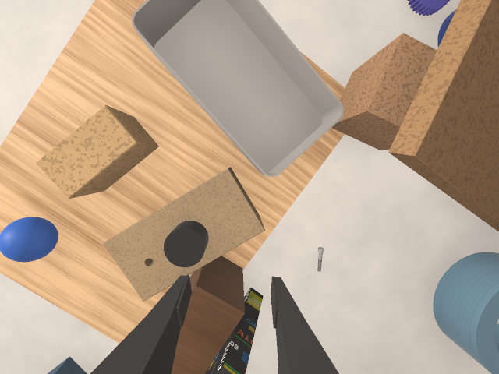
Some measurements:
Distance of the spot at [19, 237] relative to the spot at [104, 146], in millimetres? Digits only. 110
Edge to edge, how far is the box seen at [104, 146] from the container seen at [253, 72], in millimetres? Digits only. 53
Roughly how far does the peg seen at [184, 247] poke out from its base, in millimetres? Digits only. 21
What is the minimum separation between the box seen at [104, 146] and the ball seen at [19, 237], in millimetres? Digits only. 51
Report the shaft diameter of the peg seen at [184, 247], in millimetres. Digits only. 28
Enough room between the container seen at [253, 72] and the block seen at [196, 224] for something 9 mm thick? yes
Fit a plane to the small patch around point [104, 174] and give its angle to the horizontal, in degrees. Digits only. 89
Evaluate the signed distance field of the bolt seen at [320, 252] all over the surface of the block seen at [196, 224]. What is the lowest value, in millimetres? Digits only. 72
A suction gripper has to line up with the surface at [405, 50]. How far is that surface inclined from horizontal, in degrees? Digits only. 0
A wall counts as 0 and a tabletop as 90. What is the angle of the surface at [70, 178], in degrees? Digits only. 90
